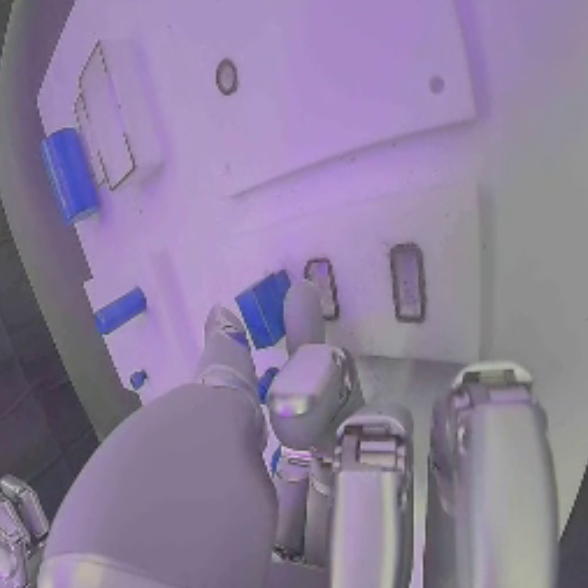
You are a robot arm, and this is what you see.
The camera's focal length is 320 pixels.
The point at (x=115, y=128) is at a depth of 6.3 inches.
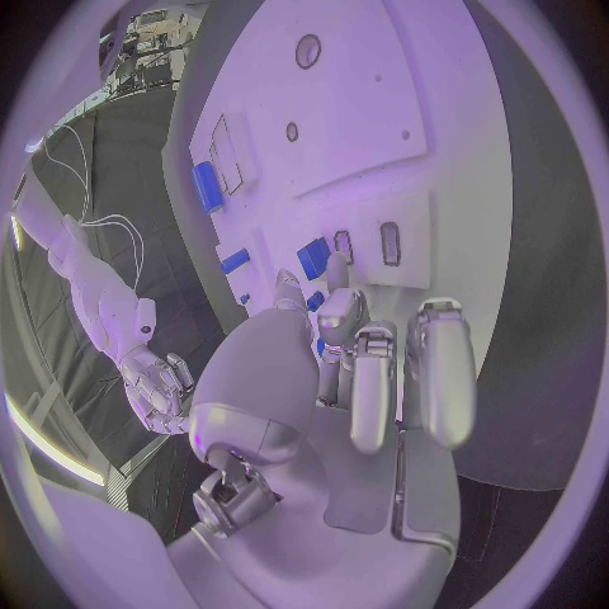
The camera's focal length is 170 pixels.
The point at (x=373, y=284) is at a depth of 5.3 inches.
